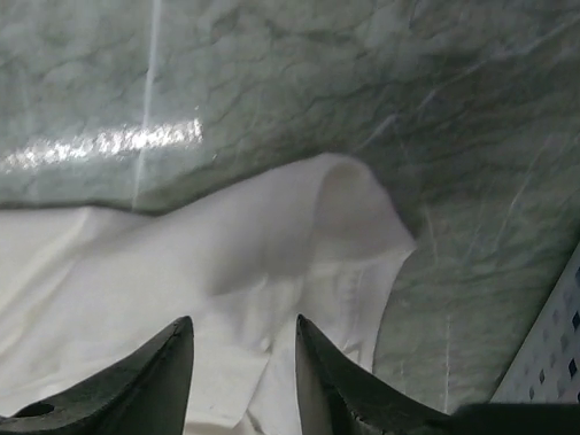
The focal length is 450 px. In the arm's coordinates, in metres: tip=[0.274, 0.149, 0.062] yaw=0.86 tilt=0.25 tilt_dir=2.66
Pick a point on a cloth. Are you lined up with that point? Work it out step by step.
Cloth: at (54, 298)
Spot straight below the gripper: (253, 250)
Gap right in the image ≈ -0.092 m
Gap up in the image ≈ -0.029 m
Image right, in the arm's axes = (cos(yaw), sin(yaw)) = (cos(0.86), sin(0.86)) = (0.652, 0.758)
Image up, in the arm's axes = (-sin(yaw), cos(yaw)) = (-0.758, 0.652)
Move = gap right · image right + gap up · image up = -0.092 · (0.652, 0.758) + (-0.029) · (-0.758, 0.652) = (-0.038, -0.089) m
Goal = tip + move = (0.274, 0.149) + (-0.038, -0.089) = (0.236, 0.060) m
Distance to move = √((-0.038)² + (-0.089)²) = 0.097 m
Lined up (within 0.02 m)? 0.097 ≥ 0.02, so no
